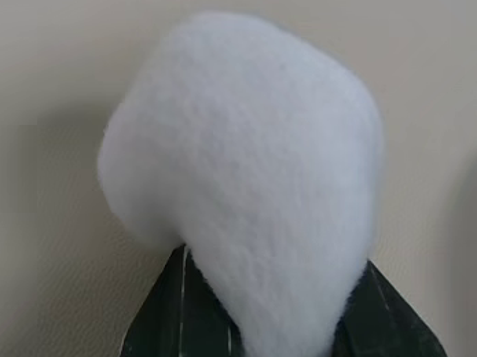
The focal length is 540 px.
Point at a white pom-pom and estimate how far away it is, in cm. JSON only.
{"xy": [242, 153], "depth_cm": 6.5}
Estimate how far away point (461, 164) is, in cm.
12.4
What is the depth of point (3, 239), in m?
0.10
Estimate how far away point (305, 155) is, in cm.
6.4
